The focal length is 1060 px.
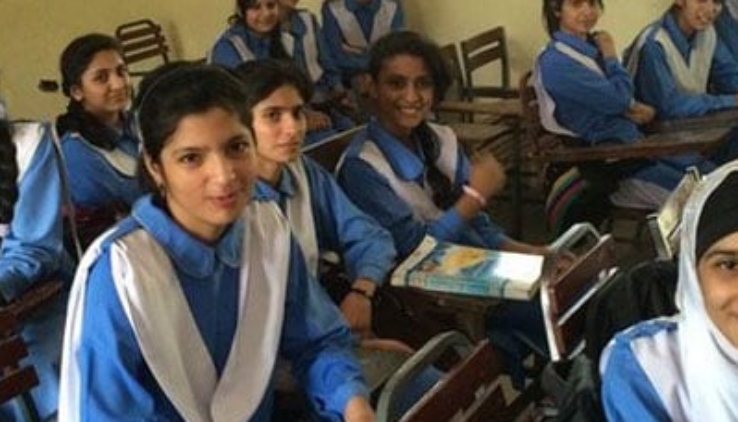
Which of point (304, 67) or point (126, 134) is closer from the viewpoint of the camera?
point (126, 134)

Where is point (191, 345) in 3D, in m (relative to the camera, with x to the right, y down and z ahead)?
(-0.28, 0.21, 1.66)

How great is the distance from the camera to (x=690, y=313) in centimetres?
144

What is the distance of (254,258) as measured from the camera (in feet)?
5.89

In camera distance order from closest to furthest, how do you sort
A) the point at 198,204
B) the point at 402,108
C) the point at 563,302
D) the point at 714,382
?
the point at 714,382
the point at 198,204
the point at 563,302
the point at 402,108

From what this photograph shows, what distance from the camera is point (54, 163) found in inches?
106

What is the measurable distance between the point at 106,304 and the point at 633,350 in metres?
0.76

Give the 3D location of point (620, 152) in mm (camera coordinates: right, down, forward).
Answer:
(846, -196, 3570)

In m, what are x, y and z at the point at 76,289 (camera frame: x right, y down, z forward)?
(-0.44, 0.12, 1.62)

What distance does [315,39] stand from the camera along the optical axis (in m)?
5.59

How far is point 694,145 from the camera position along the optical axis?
11.6ft

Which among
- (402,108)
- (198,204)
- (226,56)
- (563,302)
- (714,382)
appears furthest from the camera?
(226,56)

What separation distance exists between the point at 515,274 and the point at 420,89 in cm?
80

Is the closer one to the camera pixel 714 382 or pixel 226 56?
pixel 714 382

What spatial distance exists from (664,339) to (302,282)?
0.70 m

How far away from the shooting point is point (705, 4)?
4398 mm

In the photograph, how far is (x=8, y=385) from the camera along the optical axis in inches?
77.9

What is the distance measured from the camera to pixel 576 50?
416 cm

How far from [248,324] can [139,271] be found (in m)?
0.24

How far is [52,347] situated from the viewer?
98.9 inches

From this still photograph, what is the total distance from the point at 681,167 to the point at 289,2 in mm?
2436

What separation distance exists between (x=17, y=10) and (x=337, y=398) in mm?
5716

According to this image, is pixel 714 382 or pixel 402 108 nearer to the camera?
pixel 714 382
